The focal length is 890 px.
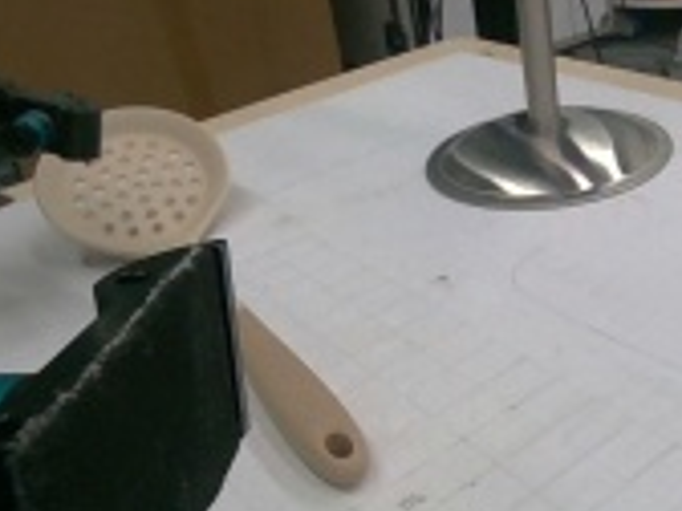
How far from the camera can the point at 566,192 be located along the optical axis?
0.46 metres

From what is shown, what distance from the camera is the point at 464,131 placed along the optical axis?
1.858 ft

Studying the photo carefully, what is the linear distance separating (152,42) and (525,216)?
1674 mm

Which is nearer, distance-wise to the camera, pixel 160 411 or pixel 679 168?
pixel 160 411

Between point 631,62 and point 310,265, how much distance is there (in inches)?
94.52

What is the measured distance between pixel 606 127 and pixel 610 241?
132 millimetres

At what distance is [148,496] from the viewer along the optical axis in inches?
3.20

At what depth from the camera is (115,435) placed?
0.253ft

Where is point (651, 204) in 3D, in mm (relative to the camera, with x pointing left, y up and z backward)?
(-161, 27, -440)

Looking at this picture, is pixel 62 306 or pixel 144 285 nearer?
pixel 144 285

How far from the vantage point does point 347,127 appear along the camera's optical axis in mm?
635

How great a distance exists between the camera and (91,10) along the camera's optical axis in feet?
6.34

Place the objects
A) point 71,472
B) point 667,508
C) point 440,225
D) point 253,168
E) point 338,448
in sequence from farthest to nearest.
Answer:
point 253,168 > point 440,225 > point 338,448 > point 667,508 > point 71,472

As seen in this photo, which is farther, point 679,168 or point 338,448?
point 679,168

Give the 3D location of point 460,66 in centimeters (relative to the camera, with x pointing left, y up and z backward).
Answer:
(-10.0, 15.5, -72.1)

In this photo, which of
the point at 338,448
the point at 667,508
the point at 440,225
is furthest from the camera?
the point at 440,225

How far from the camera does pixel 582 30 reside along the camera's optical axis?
260.0cm

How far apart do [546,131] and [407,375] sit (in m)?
0.22

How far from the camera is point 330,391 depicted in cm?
35.9

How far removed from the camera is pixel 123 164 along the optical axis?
1.769 ft

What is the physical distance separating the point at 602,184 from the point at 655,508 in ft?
0.78

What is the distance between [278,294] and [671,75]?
230.8 centimetres

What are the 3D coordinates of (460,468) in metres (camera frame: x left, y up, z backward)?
(-0.042, -0.073, -0.302)
